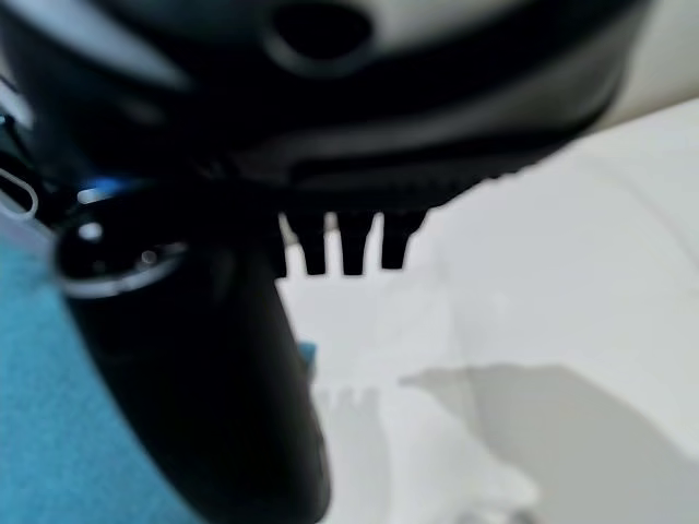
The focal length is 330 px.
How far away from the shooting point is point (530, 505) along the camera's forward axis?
21.1 centimetres

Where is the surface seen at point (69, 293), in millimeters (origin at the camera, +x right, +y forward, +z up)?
(-53, 62, -4)

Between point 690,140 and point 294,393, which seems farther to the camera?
point 690,140

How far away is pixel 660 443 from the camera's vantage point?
0.645ft

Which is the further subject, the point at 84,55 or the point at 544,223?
the point at 544,223

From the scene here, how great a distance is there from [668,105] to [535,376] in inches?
13.78

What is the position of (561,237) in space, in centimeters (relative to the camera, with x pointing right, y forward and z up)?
(20.5, 31.6, 3.4)

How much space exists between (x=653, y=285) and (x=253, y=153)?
12.58 inches

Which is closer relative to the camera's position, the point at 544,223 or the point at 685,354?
the point at 685,354

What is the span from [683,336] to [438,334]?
171 millimetres

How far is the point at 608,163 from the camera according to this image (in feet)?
1.133

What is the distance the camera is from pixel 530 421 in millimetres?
238

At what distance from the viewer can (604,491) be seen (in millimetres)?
197

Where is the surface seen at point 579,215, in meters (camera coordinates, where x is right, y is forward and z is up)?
(0.226, 0.322, 0.056)

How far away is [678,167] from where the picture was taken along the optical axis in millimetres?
301

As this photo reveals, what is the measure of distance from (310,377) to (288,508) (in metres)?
0.269

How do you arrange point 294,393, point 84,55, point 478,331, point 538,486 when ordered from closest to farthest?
1. point 84,55
2. point 294,393
3. point 538,486
4. point 478,331

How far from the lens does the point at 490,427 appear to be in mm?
248

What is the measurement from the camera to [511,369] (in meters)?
0.265

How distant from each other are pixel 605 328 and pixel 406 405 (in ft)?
0.548

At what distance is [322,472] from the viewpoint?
0.356 ft

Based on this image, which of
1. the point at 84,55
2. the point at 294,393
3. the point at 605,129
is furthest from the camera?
the point at 605,129

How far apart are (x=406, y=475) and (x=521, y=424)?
9.5 cm
